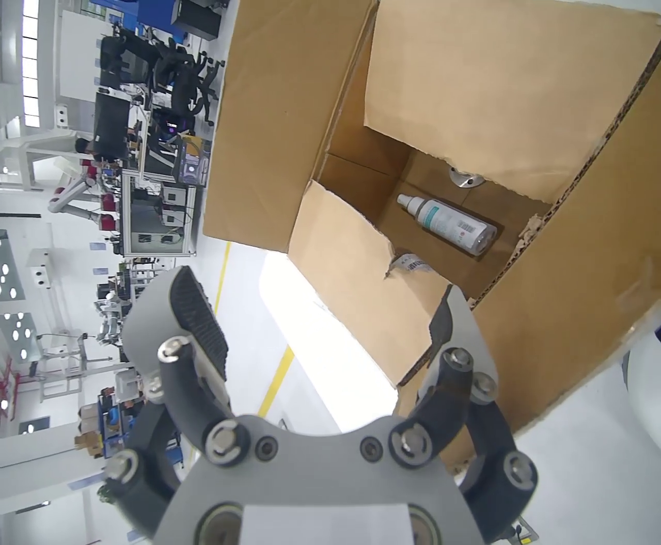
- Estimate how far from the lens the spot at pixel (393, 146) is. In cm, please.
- About 33.9cm
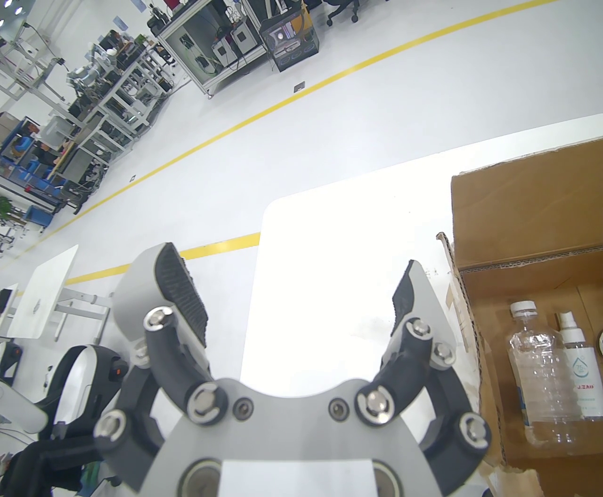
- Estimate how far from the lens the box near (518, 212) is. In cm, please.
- About 19.5cm
